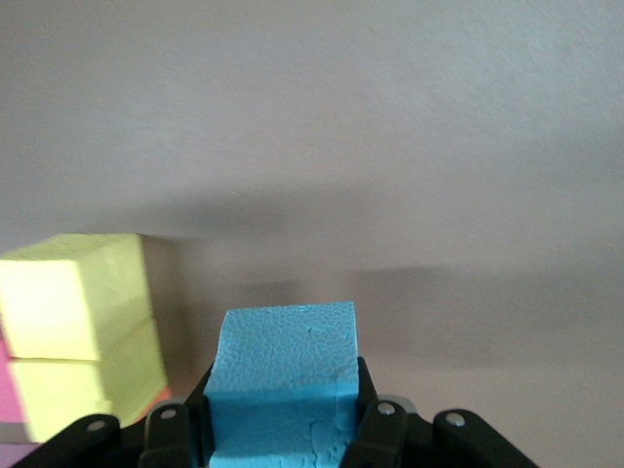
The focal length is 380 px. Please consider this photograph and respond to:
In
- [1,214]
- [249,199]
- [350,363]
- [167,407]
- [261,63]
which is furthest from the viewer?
[1,214]

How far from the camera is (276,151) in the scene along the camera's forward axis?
23.6 centimetres

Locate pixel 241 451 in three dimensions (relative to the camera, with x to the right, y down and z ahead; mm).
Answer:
(-25, 75, 129)

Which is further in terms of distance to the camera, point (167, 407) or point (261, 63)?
point (261, 63)

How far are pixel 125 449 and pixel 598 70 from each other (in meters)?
0.270

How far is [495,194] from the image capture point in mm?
223

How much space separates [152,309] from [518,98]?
27.6 centimetres

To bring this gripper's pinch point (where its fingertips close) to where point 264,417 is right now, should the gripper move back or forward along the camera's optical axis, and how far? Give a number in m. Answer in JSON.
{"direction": "back", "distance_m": 0.036}

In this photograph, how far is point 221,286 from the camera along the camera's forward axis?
26.5cm

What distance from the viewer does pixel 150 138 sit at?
9.63 inches

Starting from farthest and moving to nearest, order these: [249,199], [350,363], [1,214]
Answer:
1. [1,214]
2. [249,199]
3. [350,363]

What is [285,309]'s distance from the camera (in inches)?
6.71

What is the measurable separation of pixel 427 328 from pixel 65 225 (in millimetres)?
263

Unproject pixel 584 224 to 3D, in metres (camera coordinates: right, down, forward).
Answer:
(0.159, -0.006, 0.220)

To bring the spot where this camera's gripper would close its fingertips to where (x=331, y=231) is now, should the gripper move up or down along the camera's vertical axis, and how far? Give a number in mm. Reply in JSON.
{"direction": "up", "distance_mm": 62}

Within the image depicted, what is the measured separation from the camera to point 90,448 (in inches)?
3.78

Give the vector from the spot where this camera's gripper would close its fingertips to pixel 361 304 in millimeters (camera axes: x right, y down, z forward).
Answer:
(42, -13, 89)

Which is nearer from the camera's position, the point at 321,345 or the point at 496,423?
the point at 321,345

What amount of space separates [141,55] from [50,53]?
6.3cm

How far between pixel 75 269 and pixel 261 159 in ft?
0.406

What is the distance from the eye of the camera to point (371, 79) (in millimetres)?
217

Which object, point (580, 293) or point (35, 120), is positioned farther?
point (35, 120)

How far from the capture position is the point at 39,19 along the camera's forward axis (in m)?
0.236

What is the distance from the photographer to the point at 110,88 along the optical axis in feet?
0.787

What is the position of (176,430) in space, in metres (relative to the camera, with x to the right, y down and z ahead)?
(-0.038, 0.054, 0.103)

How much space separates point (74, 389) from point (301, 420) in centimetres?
17.1

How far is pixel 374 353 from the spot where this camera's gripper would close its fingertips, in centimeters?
11.2
